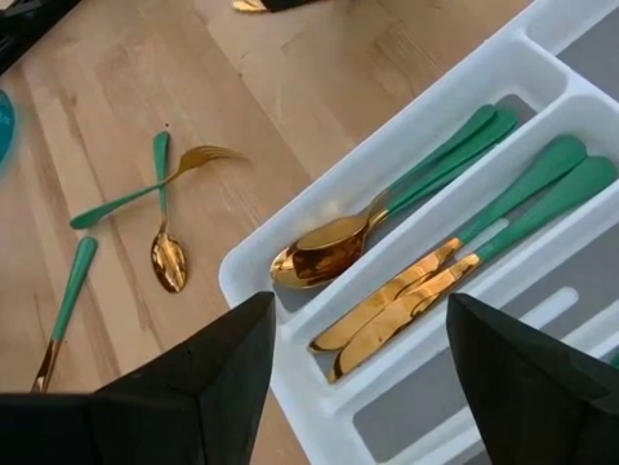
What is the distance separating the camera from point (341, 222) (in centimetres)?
30.2

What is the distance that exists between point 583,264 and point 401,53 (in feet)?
0.71

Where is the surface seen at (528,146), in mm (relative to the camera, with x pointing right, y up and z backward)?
(139, 55, -260)

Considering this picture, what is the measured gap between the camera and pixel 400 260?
0.28 meters

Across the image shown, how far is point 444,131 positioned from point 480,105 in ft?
0.10

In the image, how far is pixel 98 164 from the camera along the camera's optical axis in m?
0.46

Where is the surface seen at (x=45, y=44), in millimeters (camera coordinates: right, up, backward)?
(-352, 251, -566)

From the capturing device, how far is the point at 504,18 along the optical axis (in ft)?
1.05

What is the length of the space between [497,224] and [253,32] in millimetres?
307

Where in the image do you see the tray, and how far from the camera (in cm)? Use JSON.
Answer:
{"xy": [295, 221], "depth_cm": 29.7}

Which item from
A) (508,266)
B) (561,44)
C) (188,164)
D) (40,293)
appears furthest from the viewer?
(40,293)

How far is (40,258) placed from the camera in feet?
1.47

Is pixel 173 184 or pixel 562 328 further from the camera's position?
pixel 173 184

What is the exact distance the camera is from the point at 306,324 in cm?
29.4

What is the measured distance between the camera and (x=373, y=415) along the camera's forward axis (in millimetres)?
273

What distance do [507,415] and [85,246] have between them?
43.4 cm

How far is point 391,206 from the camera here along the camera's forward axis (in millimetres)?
296

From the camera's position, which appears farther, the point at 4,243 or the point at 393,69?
the point at 4,243
